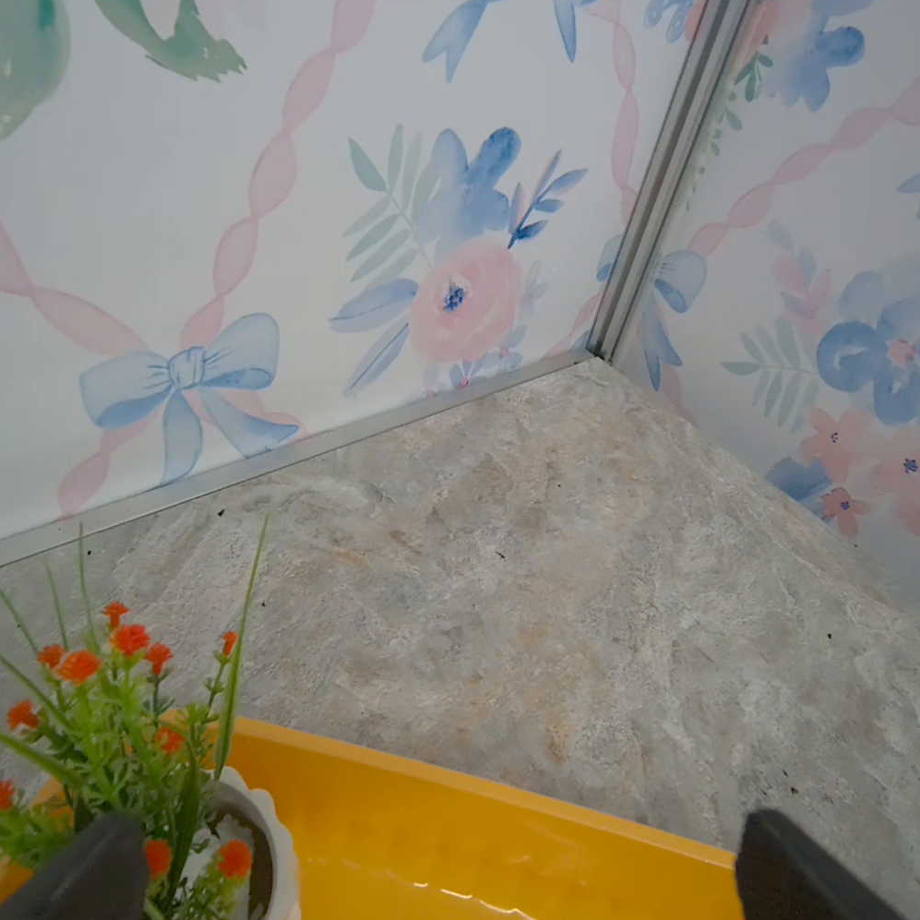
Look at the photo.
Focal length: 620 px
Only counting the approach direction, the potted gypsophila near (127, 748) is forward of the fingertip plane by 7.2 cm.
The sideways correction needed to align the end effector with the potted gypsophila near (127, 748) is 9.6 cm left.
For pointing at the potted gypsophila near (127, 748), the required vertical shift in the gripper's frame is down.
